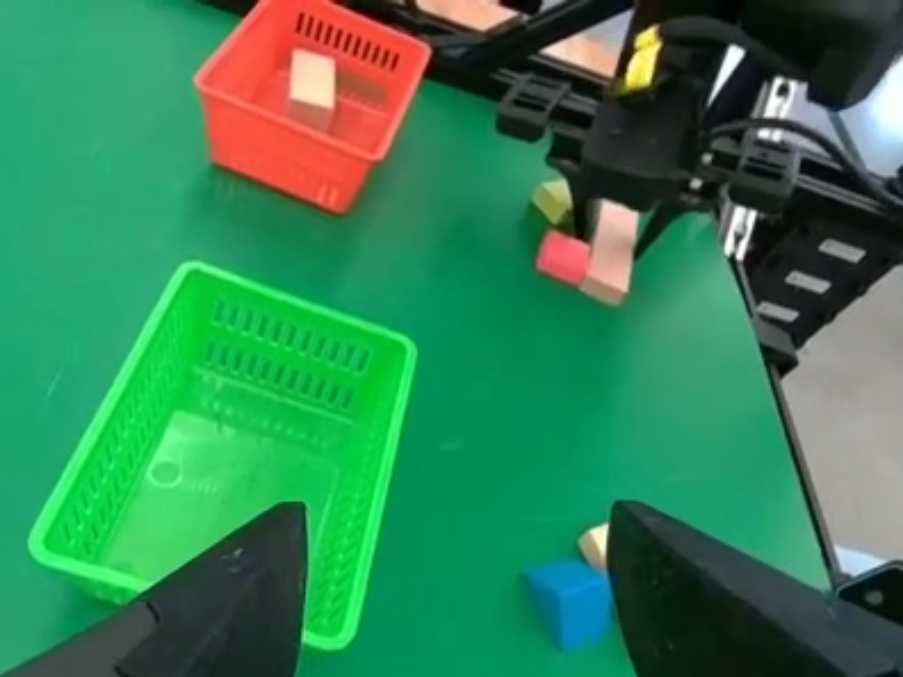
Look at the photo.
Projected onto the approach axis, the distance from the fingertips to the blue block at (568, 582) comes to 195 mm.
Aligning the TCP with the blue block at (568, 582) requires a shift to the right.
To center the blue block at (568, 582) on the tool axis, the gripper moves 71 mm to the right and 131 mm down.
